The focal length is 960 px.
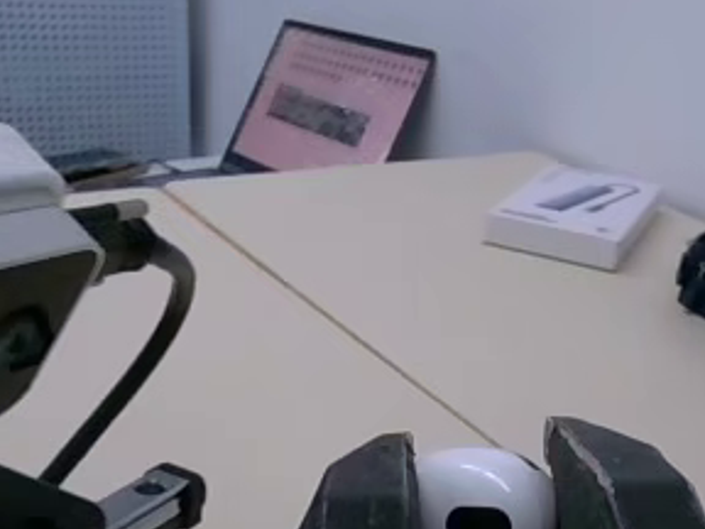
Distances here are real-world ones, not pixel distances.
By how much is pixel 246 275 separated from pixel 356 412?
0.172m

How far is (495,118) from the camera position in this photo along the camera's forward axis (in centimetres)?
94.6

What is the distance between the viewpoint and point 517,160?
0.875 metres

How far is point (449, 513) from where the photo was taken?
0.299 feet

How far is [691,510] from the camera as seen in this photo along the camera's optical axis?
7.4 cm

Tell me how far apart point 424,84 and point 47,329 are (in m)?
0.899

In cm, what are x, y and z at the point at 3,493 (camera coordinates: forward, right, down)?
(16.3, -6.0, 3.9)

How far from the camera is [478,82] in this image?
959 millimetres

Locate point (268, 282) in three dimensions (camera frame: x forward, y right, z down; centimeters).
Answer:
(58.6, -5.1, 1.2)

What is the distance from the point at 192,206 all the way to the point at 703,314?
0.361 m

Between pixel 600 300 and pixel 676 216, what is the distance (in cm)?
19.5

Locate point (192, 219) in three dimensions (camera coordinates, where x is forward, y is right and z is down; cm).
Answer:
(67.8, -11.1, -3.0)

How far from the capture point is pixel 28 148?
0.153 meters

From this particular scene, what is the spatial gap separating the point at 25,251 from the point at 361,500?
7.9 cm

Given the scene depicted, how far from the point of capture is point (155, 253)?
19.1 centimetres

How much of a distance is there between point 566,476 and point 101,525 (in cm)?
10.2

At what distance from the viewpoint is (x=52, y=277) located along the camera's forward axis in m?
0.144

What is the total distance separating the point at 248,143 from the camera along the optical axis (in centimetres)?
124.1
